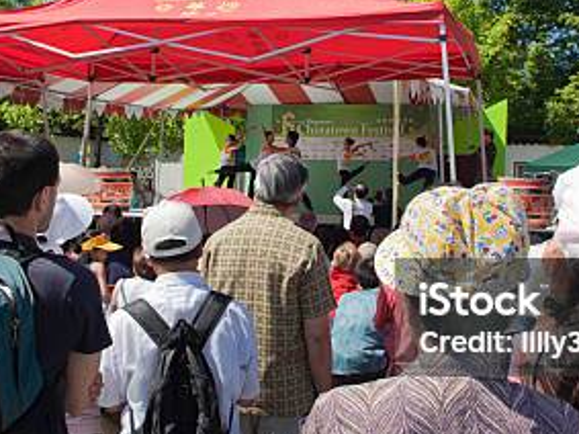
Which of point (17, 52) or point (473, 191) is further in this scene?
point (17, 52)

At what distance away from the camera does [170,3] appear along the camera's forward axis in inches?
357

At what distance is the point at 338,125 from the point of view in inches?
683

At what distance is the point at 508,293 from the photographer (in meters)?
1.80

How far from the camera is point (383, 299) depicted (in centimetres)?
441

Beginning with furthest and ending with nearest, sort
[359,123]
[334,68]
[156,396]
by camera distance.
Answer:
[359,123]
[334,68]
[156,396]

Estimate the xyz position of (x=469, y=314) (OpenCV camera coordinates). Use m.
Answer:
(0.34, 0.18, 1.75)

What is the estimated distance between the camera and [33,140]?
8.41ft

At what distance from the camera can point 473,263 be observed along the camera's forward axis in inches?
69.8

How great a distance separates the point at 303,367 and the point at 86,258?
9.17 feet

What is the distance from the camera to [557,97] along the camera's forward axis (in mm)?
28808

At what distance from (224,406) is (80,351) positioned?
824mm

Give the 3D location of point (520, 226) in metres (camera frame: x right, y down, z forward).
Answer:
(0.46, 0.02, 1.83)

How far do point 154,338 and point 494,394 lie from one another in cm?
163

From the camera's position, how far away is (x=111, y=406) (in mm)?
3251

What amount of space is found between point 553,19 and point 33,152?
28949 millimetres

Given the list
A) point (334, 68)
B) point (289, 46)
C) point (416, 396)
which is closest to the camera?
point (416, 396)

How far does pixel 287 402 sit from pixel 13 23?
640cm

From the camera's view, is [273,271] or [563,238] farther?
[273,271]

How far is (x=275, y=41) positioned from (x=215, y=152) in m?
7.79

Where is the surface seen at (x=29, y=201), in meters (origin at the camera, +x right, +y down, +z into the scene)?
(-0.72, -0.04, 2.55)

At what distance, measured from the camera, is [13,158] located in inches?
99.3

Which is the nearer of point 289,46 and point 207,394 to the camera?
point 207,394
